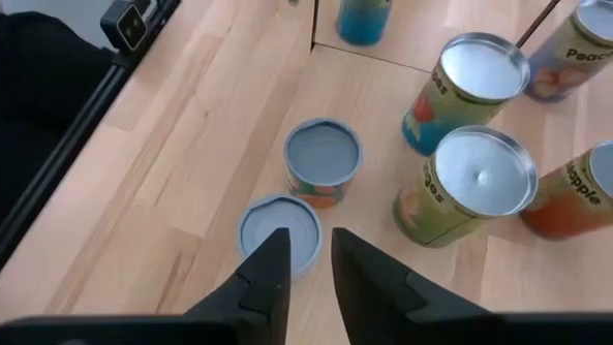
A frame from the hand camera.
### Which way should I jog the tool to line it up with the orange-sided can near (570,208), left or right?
right

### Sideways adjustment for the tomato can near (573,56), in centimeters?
30.3 centimeters right

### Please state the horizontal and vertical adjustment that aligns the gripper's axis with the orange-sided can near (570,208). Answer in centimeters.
25.0 centimeters right; 6.8 centimeters down

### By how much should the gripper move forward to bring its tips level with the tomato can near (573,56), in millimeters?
about 288 millimeters

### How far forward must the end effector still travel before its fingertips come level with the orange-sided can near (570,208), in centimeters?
about 17.8 centimeters

